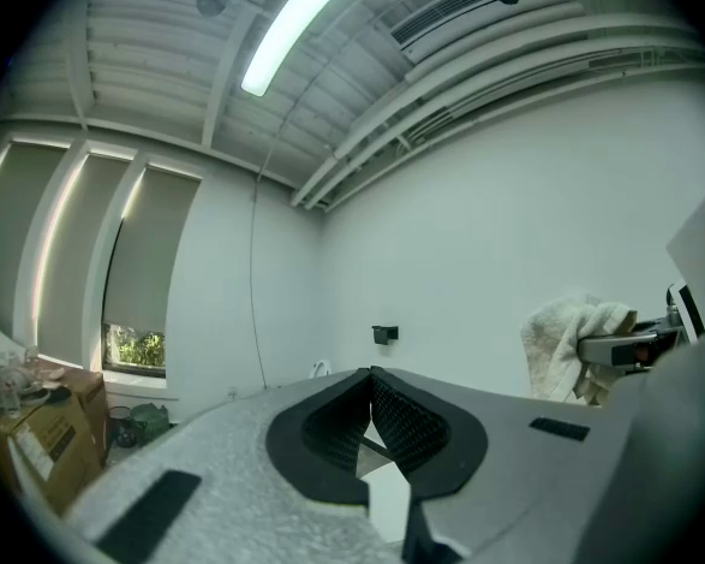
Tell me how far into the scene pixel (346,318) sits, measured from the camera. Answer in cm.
Roughly 170.6 centimetres.

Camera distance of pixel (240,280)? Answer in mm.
Roughly 1649 millimetres.

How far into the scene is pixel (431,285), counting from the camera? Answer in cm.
Roughly 111.3 centimetres.

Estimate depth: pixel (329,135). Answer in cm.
Roughly 147.5 centimetres.

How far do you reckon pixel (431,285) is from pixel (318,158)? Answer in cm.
Roughly 177.3 centimetres.

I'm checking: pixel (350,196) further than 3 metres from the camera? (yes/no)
No.

